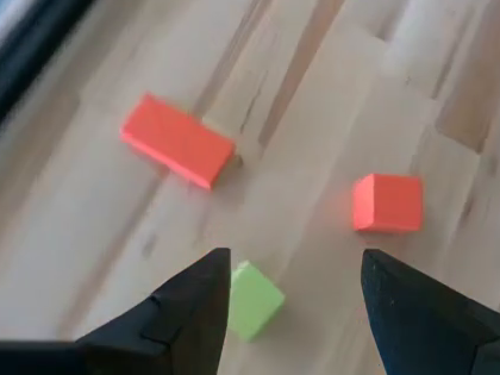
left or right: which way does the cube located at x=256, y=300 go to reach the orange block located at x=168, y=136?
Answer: left
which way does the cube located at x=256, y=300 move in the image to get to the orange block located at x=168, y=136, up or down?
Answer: up
